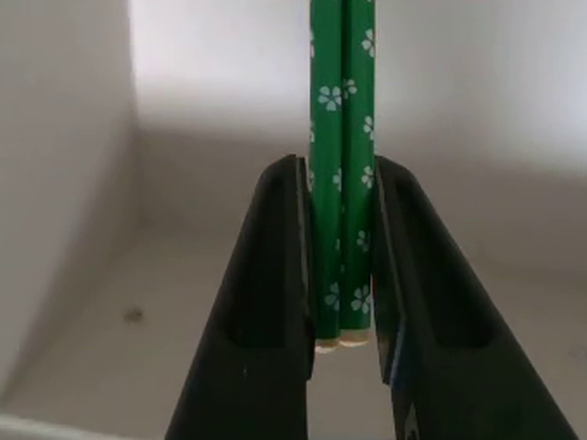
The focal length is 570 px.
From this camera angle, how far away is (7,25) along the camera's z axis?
6.12 inches

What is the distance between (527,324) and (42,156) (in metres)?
0.21

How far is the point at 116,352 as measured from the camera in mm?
214

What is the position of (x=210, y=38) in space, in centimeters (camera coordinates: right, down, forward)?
(-3.7, -8.0, 24.5)

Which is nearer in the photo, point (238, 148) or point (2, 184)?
point (2, 184)

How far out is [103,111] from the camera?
0.23m

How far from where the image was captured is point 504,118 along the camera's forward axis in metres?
0.25

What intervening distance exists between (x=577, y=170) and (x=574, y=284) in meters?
0.06

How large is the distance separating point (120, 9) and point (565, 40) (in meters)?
0.18

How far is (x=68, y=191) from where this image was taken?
0.686 feet

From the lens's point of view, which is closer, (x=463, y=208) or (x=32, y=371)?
(x=32, y=371)

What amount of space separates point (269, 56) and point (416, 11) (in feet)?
0.21

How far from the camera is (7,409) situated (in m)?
0.19

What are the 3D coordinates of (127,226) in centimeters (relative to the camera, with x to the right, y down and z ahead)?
(-7.9, 0.3, 27.1)

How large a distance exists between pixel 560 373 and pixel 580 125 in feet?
0.35

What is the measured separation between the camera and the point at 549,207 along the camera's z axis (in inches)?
10.60

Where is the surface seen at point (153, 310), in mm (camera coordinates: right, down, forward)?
(-58, 37, 234)

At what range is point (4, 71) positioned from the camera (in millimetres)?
158

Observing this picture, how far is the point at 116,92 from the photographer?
0.24 meters

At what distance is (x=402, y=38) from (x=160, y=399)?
6.69 inches

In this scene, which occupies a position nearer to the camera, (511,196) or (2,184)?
(2,184)
